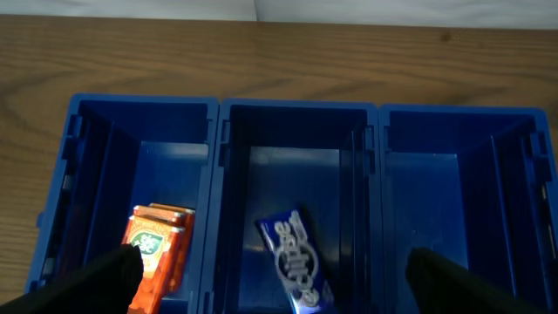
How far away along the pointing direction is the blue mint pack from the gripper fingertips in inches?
3.2in
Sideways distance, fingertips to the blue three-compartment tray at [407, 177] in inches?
right by 4.2in
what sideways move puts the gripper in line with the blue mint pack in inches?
right by 0.3in
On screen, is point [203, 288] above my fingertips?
no
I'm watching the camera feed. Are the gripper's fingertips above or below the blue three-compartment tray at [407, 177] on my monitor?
below
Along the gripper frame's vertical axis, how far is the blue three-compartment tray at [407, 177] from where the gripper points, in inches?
down by 2.1in
